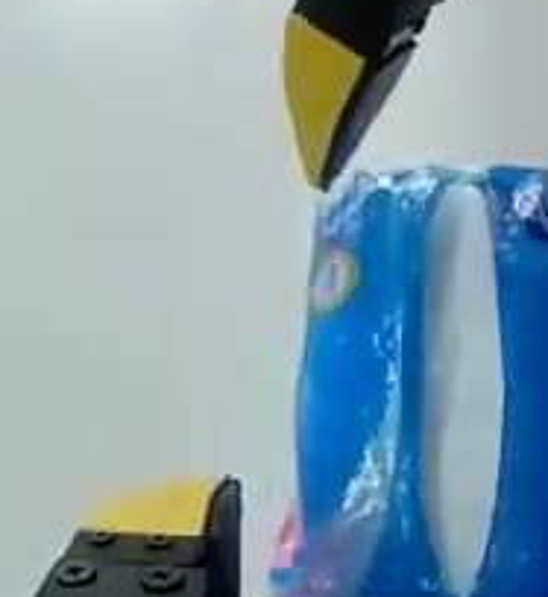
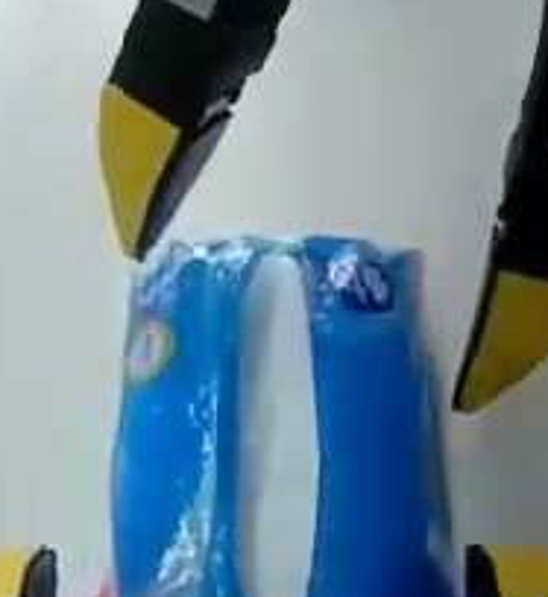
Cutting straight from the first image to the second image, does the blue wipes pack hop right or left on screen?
left

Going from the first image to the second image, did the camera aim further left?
no

